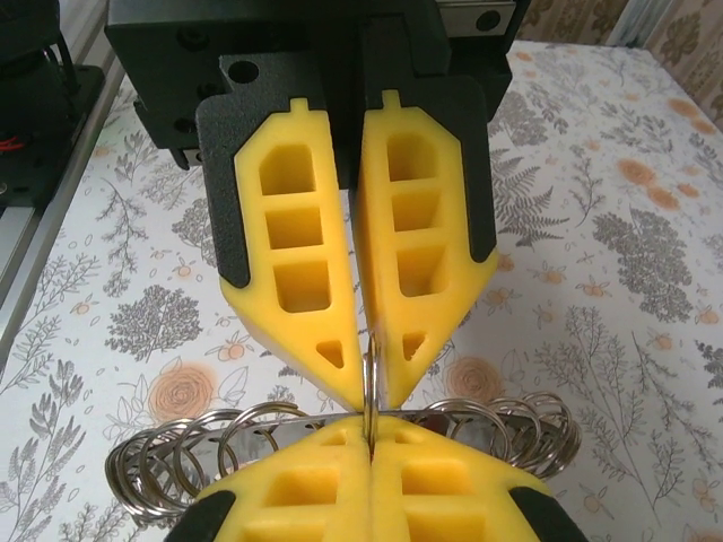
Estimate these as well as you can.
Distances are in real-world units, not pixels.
Between the point at (154, 293) and the point at (696, 219), the distance is 50.3 centimetres.
Comparing how far the point at (28, 40) and the point at (696, 219) are from the camera, the nearer is the point at (28, 40).
Between the point at (550, 78) and the point at (154, 293), the more distant from the lens is the point at (550, 78).
Looking through the camera, the point at (572, 226) is about 41.0 centimetres away.
The point at (533, 313) appears at a camera distance of 34.7 centimetres.
